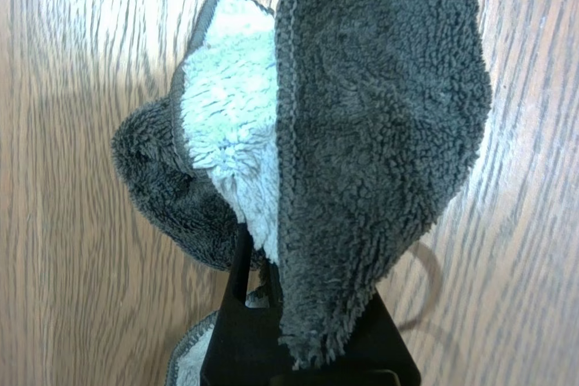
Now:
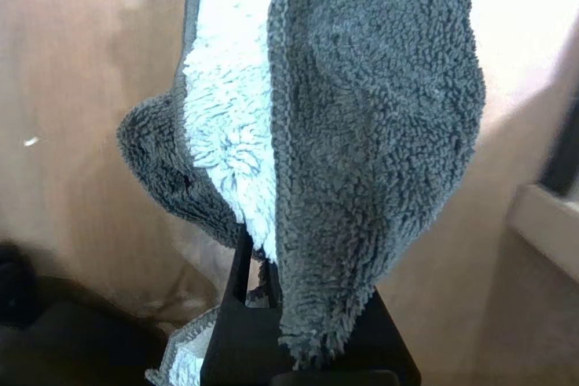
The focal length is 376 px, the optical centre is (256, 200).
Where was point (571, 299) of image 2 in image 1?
out of view
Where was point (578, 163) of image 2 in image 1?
out of view
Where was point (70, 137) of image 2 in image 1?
out of view
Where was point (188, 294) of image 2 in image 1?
out of view
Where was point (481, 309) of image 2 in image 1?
out of view
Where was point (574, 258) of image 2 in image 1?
out of view
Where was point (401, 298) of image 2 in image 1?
out of view
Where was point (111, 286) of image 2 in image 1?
out of view
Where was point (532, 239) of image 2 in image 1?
out of view
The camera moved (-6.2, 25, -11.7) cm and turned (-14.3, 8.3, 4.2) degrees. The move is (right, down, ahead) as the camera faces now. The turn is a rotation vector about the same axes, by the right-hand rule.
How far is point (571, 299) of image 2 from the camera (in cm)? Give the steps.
Same point in image 1: out of view, so can't triangulate
Depth by eye ≈ 53.1 cm
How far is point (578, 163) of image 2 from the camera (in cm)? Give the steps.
Same point in image 1: out of view, so can't triangulate
Depth by eye ≈ 39.3 cm
